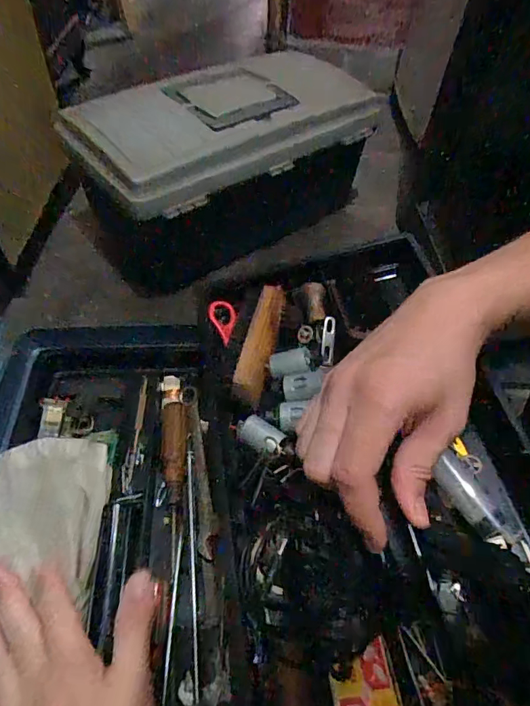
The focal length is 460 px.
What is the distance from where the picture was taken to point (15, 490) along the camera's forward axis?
1.216 ft

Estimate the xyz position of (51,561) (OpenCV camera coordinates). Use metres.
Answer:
(-0.162, 0.158, 0.351)

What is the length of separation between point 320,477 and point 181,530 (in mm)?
199

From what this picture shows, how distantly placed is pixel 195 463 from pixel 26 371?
190mm

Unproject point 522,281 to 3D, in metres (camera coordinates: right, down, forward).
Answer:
(0.163, -0.045, 0.290)

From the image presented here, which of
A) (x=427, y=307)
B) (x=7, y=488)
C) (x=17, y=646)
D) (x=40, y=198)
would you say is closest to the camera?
(x=427, y=307)

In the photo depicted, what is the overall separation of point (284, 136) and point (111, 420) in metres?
0.47

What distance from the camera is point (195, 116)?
2.072ft

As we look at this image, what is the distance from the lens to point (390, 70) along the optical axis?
0.72 meters

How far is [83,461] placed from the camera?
0.39 m

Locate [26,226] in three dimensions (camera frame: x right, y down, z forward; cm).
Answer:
(-32.0, -16.9, 61.7)

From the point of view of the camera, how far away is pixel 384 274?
43.5 centimetres

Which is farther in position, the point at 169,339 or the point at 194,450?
the point at 169,339

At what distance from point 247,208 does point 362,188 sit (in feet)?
0.73

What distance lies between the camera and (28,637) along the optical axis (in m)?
0.32

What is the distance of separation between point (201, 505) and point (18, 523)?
0.472 ft

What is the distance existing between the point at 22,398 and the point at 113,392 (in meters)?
0.08

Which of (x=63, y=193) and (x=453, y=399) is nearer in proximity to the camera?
(x=453, y=399)

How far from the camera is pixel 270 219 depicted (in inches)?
28.07

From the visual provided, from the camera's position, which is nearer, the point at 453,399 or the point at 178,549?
the point at 453,399

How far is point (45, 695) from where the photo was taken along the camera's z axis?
28.1cm

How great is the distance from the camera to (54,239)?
642mm

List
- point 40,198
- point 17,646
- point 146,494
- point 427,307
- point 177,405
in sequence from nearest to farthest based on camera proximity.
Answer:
1. point 427,307
2. point 17,646
3. point 146,494
4. point 177,405
5. point 40,198
